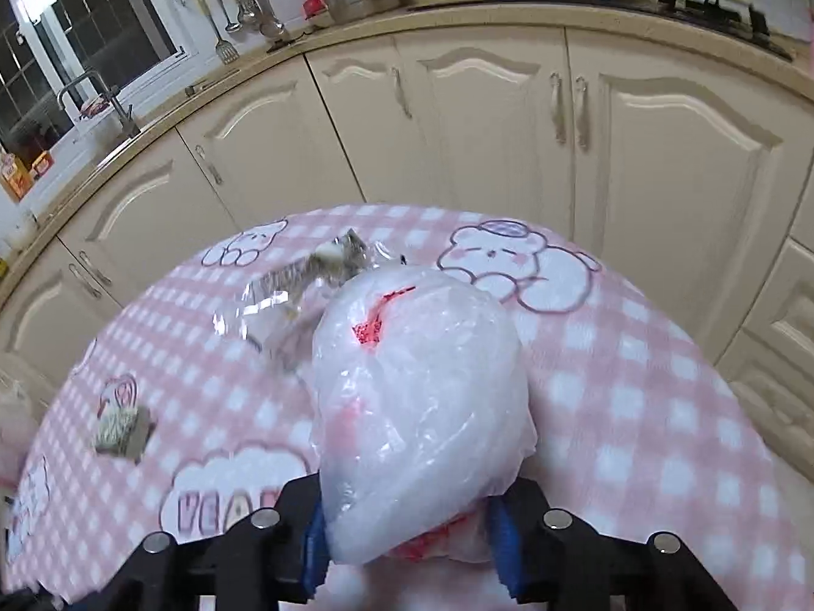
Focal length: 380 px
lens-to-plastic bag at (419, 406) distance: 9.2 cm.
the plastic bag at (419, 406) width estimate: 6.1 cm.
